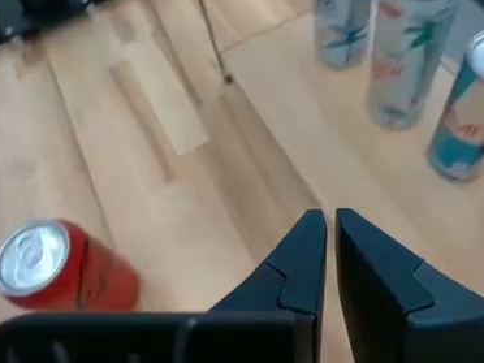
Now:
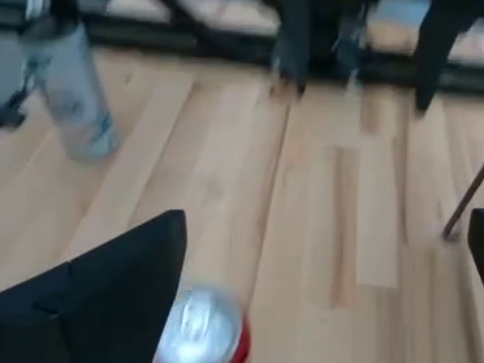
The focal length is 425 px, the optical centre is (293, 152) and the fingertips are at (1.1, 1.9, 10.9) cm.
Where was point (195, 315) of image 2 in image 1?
[29, 245]
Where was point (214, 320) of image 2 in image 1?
[45, 240]
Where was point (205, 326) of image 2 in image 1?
[41, 248]
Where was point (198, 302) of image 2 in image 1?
[26, 238]
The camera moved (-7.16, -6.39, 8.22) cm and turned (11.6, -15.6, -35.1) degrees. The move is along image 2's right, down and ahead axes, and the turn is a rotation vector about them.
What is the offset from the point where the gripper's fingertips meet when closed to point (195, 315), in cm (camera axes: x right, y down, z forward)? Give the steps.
Match in image 1: (29, 245)
Lens distortion: small
Without the rotation = (29, 245) rotated by (-11.6, 15.6, 35.1) degrees = (131, 193)
Shift in y = 193 − 315 = -122 px
Pixels from centre = 193 − 152 = 41 px
Depth = (focal length × move down − pixels from centre × move ahead) / shift = (425 × (-6.39) − 41 × 8.22) / (-122) = (-2715.75 − 337.02) / (-122) = -3052.77 / (-122) = 25.0 cm
Right of the camera = (x − centre x) × depth / focal length = (195 − 293) × 25.0 / 425 = -5.8 cm
Down from the camera = (y − centre y) × depth / focal length = (315 − 152) × 25.0 / 425 = 9.6 cm
Offset = (right, down, depth) − fingertips = (-5.8, 9.6, 25.0) − (1.1, 1.9, 10.9) = (-6.9, 7.7, 14.1) cm
Between the fingers? no
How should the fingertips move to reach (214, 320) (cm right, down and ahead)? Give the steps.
Match in image 1: (45, 240)
Lens distortion: small
Without the rotation = (45, 240) rotated by (-11.6, 15.6, 35.1) degrees = (143, 198)
Shift in y = 198 − 320 = -122 px
Pixels from centre = 198 − 152 = 46 px
Depth = (focal length × move down − pixels from centre × move ahead) / shift = (425 × (-6.39) − 46 × 8.22) / (-122) = (-2715.75 − 378.12) / (-122) = -3093.87 / (-122) = 25.4 cm
Right of the camera = (x − centre x) × depth / focal length = (214 − 293) × 25.4 / 425 = -4.7 cm
Down from the camera = (y − centre y) × depth / focal length = (320 − 152) × 25.4 / 425 = 10.0 cm
Offset = (right, down, depth) − fingertips = (-4.7, 10.0, 25.4) − (1.1, 1.9, 10.9) = (-5.8, 8.1, 14.5) cm
Between the fingers? no
